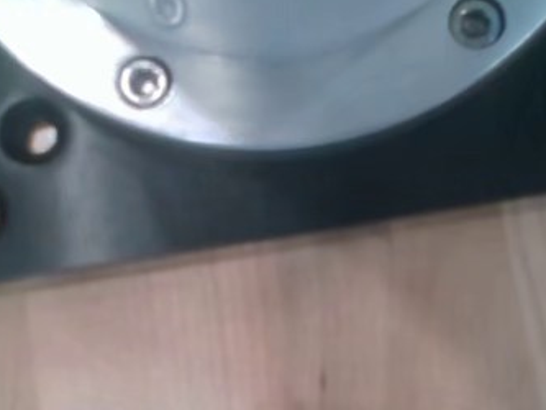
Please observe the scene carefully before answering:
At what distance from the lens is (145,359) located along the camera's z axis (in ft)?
0.56

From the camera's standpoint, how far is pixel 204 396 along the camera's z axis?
0.17 m

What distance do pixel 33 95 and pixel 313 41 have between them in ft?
0.19

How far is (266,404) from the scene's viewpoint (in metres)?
0.17

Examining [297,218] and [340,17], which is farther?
[297,218]

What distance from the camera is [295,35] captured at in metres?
0.13

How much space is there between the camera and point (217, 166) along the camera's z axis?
15.9 centimetres

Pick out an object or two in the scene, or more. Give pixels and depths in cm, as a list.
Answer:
- black arm base plate [287,187]: 15.8 cm

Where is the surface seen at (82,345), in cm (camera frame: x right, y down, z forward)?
(-3.3, 2.4, 17.3)

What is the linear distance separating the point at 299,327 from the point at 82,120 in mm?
50

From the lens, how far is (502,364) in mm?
166

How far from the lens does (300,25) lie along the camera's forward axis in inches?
4.84

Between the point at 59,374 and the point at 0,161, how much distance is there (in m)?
0.04

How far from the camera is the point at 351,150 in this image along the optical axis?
15.7 cm

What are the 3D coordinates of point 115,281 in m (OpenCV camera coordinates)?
(-0.028, 0.013, 0.174)

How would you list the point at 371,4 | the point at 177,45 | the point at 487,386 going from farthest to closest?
the point at 487,386 > the point at 177,45 > the point at 371,4

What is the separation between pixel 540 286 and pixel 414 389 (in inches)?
1.08

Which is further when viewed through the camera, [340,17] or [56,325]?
[56,325]
